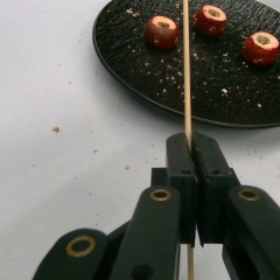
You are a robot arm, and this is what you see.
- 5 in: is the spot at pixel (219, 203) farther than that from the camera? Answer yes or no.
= No
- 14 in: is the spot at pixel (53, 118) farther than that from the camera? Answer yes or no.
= No
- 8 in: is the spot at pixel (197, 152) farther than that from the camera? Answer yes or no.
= No
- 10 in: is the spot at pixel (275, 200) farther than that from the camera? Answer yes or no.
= No
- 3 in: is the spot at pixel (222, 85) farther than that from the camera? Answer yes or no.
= Yes
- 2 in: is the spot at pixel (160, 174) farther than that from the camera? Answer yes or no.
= Yes
